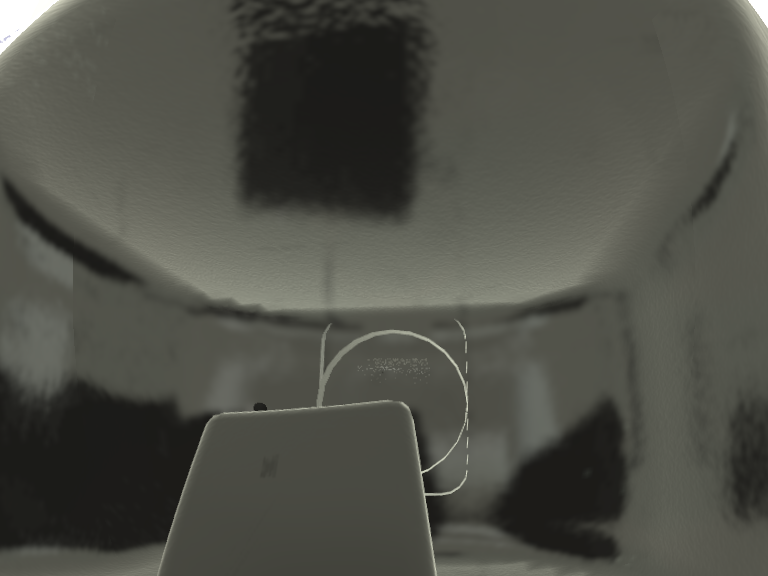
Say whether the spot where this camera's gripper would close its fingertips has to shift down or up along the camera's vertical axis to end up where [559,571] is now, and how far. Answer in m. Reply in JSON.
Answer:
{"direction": "down", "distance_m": 0.023}

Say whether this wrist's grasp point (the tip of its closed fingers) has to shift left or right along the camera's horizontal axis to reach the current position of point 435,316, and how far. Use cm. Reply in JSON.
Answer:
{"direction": "right", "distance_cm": 2.0}

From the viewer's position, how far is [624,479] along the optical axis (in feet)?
0.130

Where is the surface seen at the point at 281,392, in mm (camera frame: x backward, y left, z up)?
(-65, 17, -18)

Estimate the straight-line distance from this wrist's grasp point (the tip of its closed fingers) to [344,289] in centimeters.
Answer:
10.4

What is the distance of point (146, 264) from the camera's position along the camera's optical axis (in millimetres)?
46

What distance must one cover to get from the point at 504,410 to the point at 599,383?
1.6 centimetres

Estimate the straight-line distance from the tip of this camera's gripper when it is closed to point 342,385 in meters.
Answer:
0.092

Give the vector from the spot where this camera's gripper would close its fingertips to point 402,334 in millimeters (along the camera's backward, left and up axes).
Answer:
(91, -15, 7)

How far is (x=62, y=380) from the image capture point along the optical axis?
1.35 inches

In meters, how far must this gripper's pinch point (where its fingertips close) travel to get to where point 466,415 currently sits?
0.100

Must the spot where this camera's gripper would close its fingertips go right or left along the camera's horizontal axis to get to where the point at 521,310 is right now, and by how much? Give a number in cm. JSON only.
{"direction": "right", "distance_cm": 3.4}

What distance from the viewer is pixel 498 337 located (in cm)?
6.2

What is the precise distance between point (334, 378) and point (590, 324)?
0.137 ft

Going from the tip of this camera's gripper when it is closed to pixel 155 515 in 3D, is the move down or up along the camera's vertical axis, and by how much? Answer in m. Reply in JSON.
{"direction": "down", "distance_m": 0.018}

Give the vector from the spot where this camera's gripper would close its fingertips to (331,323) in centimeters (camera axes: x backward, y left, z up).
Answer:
(9.0, -0.3, 0.9)

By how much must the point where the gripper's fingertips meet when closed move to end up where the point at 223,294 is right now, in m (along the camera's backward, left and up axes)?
(0.099, 0.013, 0.014)

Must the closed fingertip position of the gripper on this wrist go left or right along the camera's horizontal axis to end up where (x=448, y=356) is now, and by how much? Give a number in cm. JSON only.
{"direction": "right", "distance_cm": 2.2}

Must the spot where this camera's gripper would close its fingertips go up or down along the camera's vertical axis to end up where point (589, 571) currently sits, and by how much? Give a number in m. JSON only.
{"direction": "down", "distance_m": 0.022}

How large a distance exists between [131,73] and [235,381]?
53 millimetres
